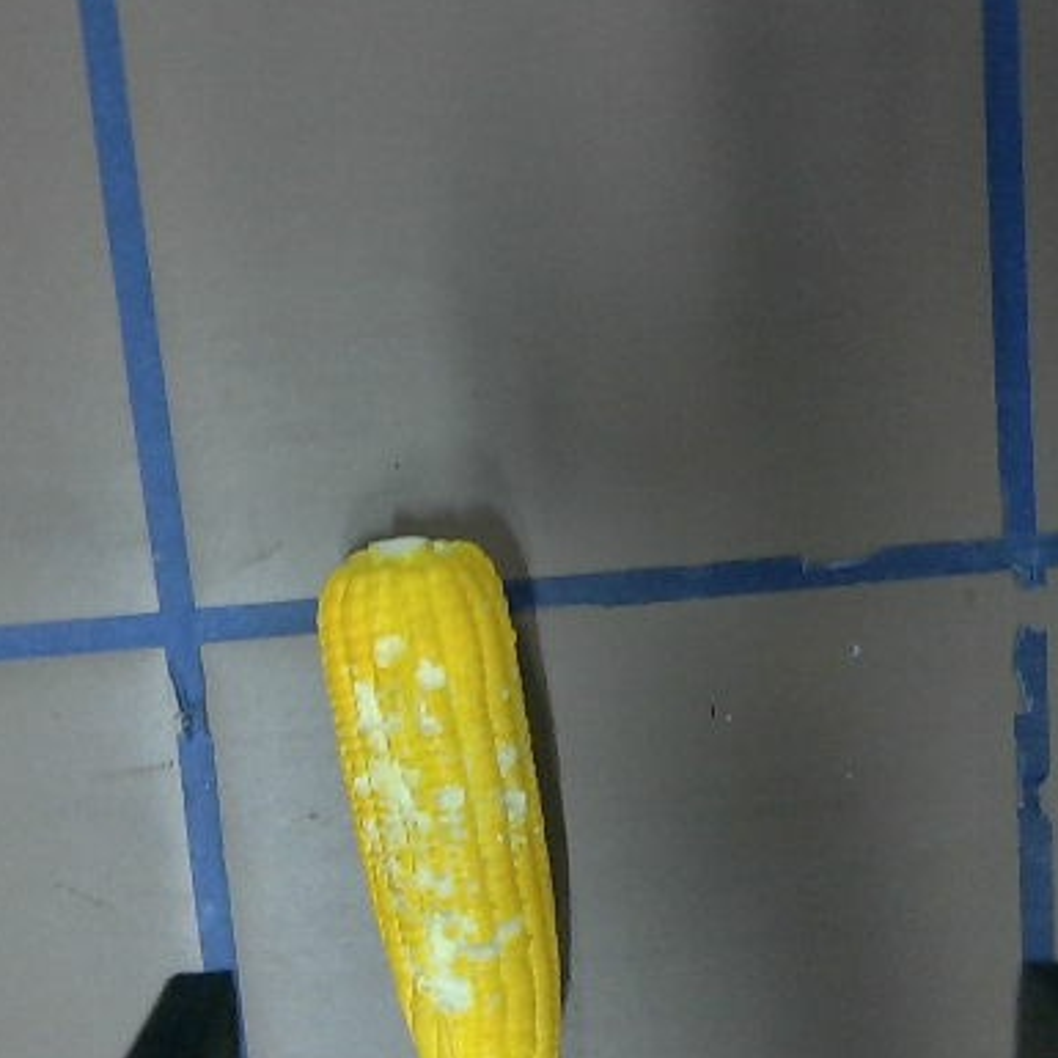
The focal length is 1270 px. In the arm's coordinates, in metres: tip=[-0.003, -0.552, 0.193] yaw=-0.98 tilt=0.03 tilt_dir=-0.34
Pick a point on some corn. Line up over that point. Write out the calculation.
Corn: at (416, 619)
Going straight down, the gripper lands at: (550, 673)
Offset right in the image ≈ -0.035 m
Offset up in the image ≈ 0.023 m
Image right, in the arm's axes = (cos(yaw), sin(yaw)) = (cos(-0.98), sin(-0.98)) = (0.557, -0.830)
Image up, in the arm's axes = (-sin(yaw), cos(yaw)) = (0.830, 0.557)
Move = offset right · image right + offset up · image up = -0.035 · (0.557, -0.830) + 0.023 · (0.830, 0.557) = (0.000, 0.042) m
New position = tip + move = (-0.003, -0.552) + (0.000, 0.042) = (-0.003, -0.510) m
Distance to move = √(0.000² + 0.042²) = 0.042 m
Lined up before moving (within 0.02 m)? 0.042 ≥ 0.02, so no
